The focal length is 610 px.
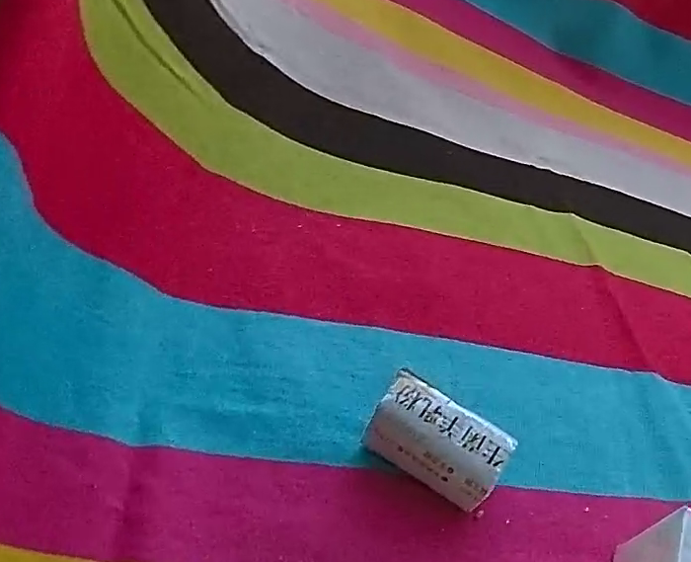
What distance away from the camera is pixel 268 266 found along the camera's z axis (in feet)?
0.814

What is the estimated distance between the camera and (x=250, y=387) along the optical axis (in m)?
0.209

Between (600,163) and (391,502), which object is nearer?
(391,502)

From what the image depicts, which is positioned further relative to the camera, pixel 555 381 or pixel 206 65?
pixel 206 65

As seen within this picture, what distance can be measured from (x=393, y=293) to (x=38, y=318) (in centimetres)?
13.9

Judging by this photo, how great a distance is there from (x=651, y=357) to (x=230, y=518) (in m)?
0.200

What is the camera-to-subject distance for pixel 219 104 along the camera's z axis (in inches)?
10.88

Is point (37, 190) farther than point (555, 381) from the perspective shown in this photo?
No

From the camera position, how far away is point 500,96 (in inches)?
15.56

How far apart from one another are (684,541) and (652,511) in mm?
57

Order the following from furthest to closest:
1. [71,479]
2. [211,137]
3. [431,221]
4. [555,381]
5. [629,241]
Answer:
[629,241] > [431,221] > [211,137] > [555,381] > [71,479]

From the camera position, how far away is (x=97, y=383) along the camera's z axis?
0.626 ft

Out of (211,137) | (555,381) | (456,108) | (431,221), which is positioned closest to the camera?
(555,381)

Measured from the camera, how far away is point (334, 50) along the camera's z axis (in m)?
0.348

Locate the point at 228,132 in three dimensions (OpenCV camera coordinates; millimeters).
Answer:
(-54, -70, 276)

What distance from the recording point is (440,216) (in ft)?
0.962

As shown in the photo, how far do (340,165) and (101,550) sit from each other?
0.208 metres

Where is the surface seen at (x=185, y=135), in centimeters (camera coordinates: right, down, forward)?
(-6.9, -6.5, 25.5)

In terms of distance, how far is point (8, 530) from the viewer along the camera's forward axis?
6.00 inches

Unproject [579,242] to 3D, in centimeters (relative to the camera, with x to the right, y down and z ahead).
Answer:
(12.1, -2.4, 30.5)

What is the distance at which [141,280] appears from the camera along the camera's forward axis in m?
0.219

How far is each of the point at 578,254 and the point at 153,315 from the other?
20.7 centimetres

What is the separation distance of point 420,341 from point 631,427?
95 millimetres
